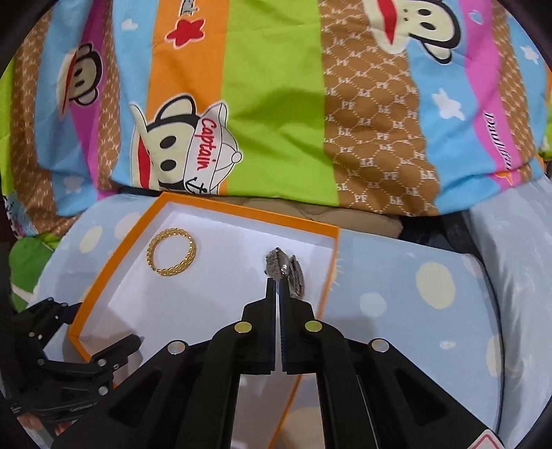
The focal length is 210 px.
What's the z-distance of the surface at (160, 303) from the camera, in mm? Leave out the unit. 171
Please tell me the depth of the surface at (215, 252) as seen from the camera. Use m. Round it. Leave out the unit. 0.21
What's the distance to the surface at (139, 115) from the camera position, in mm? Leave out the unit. 249
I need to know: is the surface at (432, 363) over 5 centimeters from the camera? yes
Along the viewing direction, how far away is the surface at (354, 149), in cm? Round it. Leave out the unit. 24
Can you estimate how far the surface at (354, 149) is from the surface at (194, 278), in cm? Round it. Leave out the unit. 23
